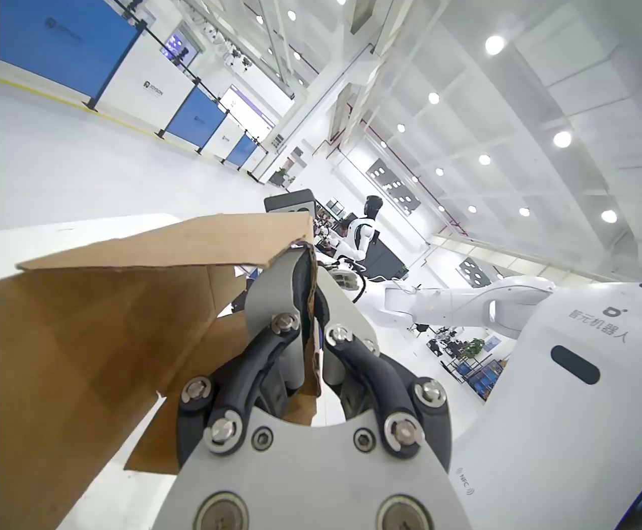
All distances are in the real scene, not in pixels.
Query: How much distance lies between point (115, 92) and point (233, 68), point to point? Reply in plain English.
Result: Measured point to point, point (115, 92) and point (233, 68) are 5.66 meters apart.
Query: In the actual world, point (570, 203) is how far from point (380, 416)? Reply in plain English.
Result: The distance from point (570, 203) to point (380, 416) is 10.70 meters.
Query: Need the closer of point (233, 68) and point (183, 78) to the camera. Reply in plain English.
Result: Between point (233, 68) and point (183, 78), the one more in the foreground is point (183, 78).
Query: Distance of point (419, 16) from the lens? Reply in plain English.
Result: Point (419, 16) lies at roughly 6.84 meters from the camera.
